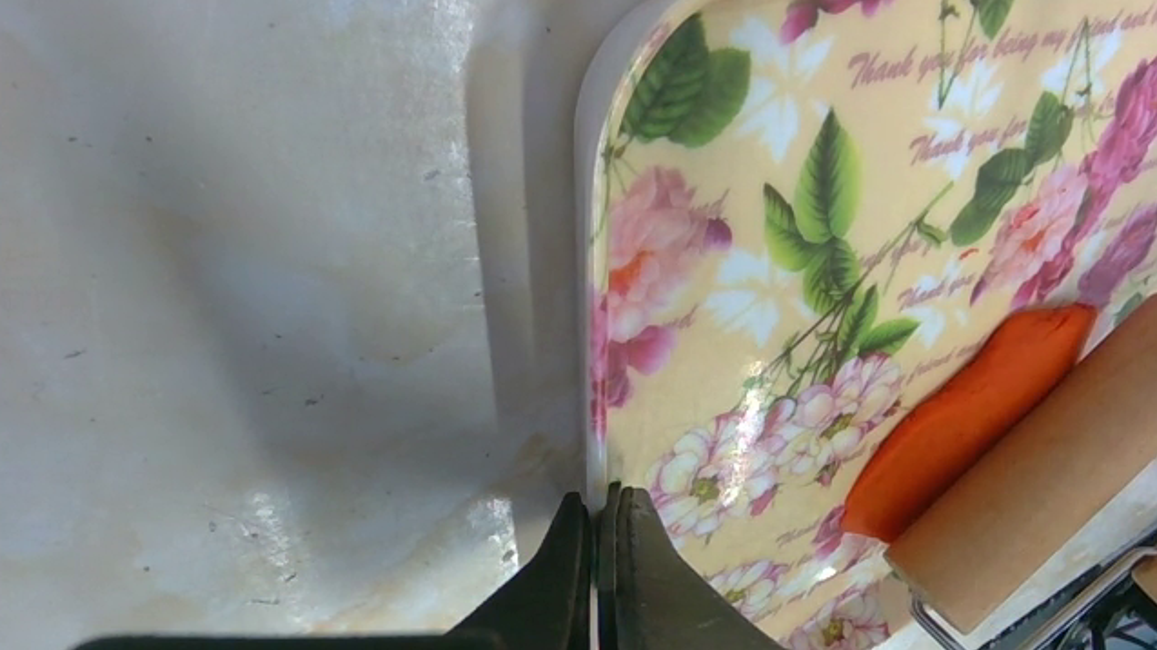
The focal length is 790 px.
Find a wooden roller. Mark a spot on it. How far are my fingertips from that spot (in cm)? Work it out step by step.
Where the fingertips would meet: pixel (610, 508), depth ≈ 14.9 cm
Wooden roller: pixel (1128, 398), depth ≈ 22.0 cm
Ahead = object depth - fingertip depth = 22.0 - 14.9 = 7.1 cm
Right of the fingertips ≈ 14.6 cm
Down from the fingertips ≈ -2.2 cm
Distance = sqrt(ahead^2 + right^2 + down^2) = sqrt(7.1^2 + 14.6^2 + (-2.2)^2) = 16.4 cm
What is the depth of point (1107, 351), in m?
0.23
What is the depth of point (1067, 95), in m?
0.17
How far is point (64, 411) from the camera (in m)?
0.09
